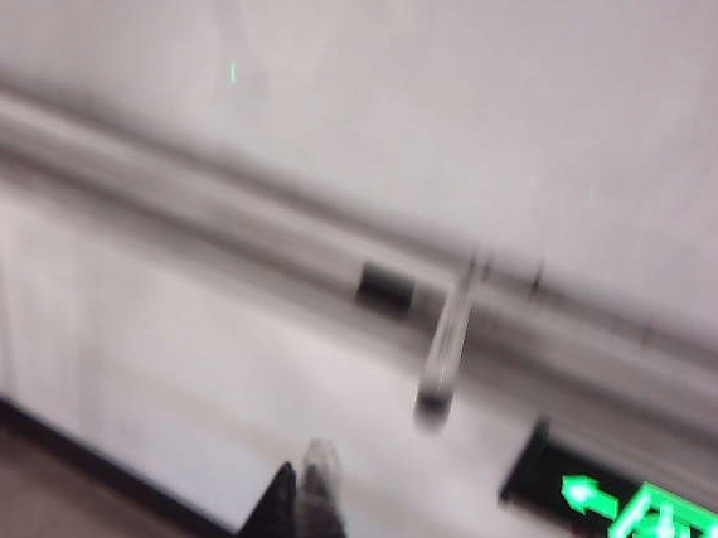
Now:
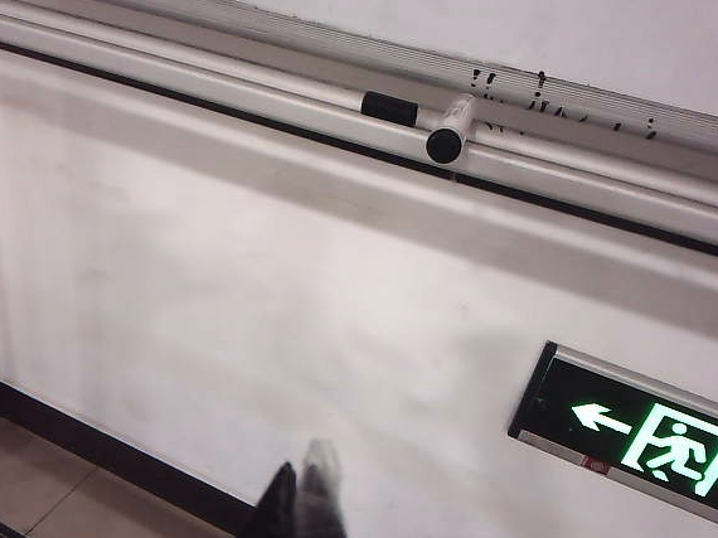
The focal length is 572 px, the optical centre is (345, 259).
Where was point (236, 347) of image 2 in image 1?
[232, 391]
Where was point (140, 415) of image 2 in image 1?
[136, 441]
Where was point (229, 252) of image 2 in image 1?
[229, 305]
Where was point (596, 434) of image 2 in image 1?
[583, 517]
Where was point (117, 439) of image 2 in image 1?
[114, 460]
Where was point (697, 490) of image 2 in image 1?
out of view
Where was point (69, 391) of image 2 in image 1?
[68, 412]
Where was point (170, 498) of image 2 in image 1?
[164, 521]
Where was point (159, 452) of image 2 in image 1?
[154, 477]
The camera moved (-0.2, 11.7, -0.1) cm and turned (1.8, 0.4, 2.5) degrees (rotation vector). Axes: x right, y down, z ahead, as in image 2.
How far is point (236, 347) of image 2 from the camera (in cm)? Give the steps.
Same point in image 1: (232, 391)
Lens distortion: small
With the camera's turn undone = (232, 391) rotated by (-1.8, -0.4, -2.5) degrees = (233, 415)
Shift in y = 415 - 347 = 68 px
Pixels from centre = 415 - 259 = 156 px
Depth = (focal length * move down - pixels from centre * move ahead) / shift = (572 * 11.7 - 156 * (-0.1)) / 68 = (6692.4 - (-15.6)) / 68 = 6708 / 68 = 98.6 cm
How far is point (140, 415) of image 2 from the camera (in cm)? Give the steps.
Same point in image 1: (136, 441)
Lens distortion: small
With the camera's turn undone = (136, 441) rotated by (-1.8, -0.4, -2.5) degrees = (138, 471)
Shift in y = 471 - 415 = 56 px
Pixels from centre = 471 - 259 = 212 px
Depth = (focal length * move down - pixels from centre * move ahead) / shift = (572 * 11.7 - 212 * (-0.1)) / 56 = (6692.4 - (-21.2)) / 56 = 6713.6 / 56 = 119.9 cm
